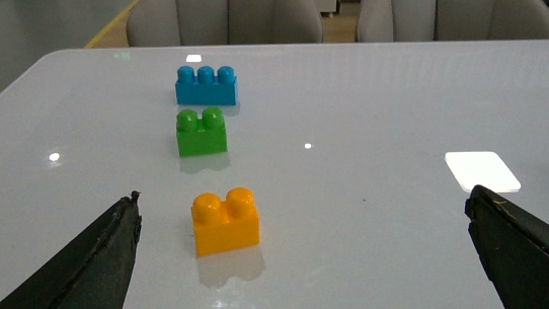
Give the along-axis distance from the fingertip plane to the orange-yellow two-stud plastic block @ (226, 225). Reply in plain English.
Along the tool axis, the orange-yellow two-stud plastic block @ (226, 225) sits beyond the tool tip by 19.8 centimeters.
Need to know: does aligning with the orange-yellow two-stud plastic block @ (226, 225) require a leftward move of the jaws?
yes
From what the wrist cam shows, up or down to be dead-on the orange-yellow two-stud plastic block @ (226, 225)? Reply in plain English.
Pointing the TCP at the orange-yellow two-stud plastic block @ (226, 225) means moving it in the image down.
